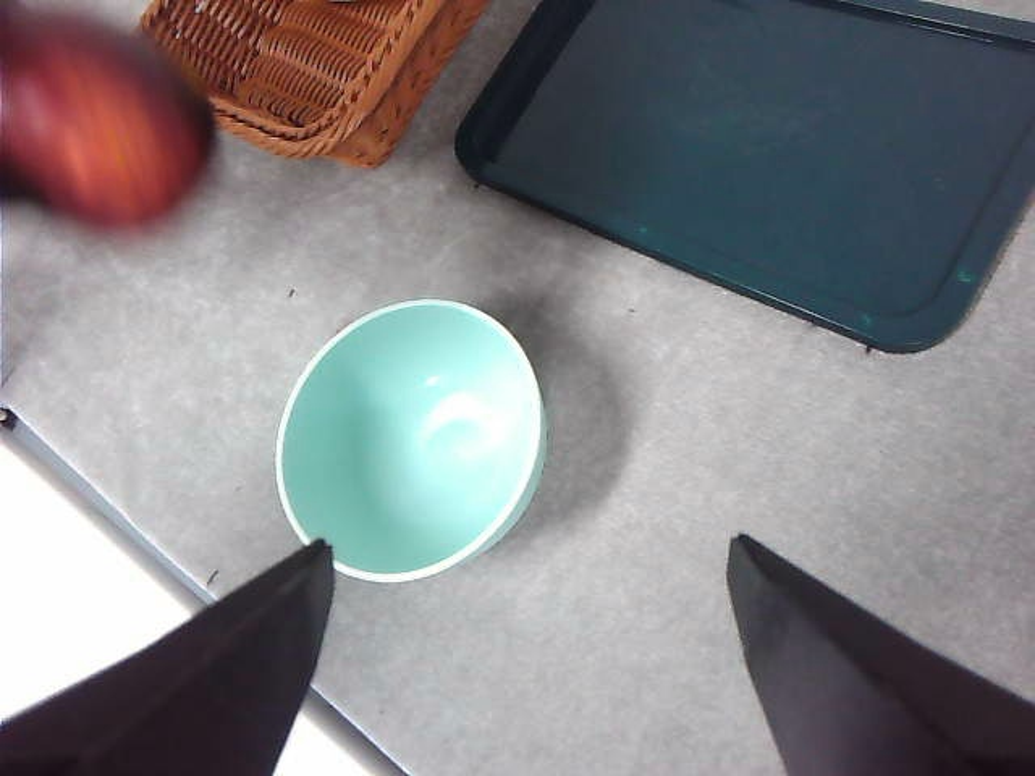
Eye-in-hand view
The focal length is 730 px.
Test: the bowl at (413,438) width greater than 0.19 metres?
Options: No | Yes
No
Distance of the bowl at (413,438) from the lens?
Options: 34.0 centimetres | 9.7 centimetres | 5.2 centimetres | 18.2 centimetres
34.0 centimetres
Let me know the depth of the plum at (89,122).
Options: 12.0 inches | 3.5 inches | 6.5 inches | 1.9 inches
6.5 inches
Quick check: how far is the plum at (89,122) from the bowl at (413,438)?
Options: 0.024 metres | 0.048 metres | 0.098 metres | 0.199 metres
0.199 metres
